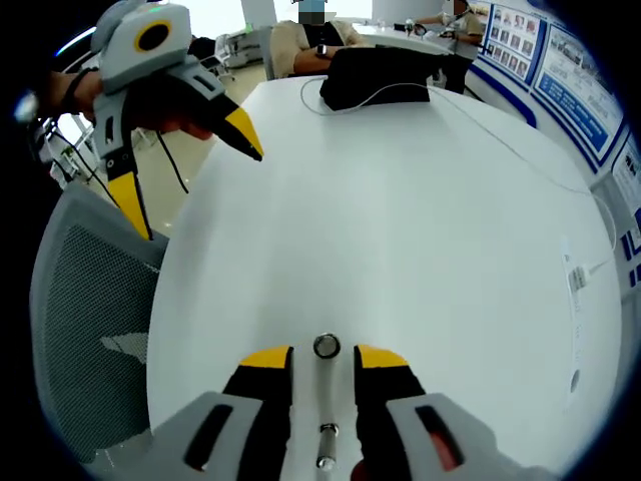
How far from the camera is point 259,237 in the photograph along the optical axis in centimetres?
20.3

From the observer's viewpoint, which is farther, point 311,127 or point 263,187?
point 311,127

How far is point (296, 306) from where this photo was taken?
173 millimetres

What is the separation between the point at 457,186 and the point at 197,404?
30.6 cm

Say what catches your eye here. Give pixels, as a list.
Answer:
- metal pin (327, 347)

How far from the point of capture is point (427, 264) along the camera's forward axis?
18.3 centimetres

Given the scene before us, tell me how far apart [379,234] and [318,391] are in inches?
5.92

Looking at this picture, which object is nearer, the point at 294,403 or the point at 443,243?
the point at 294,403

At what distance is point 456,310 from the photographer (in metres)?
0.16

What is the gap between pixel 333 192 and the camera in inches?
8.75

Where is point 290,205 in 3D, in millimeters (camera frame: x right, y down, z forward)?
(-36, -44, 217)

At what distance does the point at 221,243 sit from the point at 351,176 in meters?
0.16

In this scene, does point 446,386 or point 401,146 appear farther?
point 401,146

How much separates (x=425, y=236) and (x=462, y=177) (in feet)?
0.41

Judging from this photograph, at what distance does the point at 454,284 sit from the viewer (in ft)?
0.56

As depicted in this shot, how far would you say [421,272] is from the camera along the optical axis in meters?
0.18

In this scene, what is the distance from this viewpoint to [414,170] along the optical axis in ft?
0.77

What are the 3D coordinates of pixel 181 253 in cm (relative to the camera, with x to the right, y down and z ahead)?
(-16.2, 0.6, 20.0)
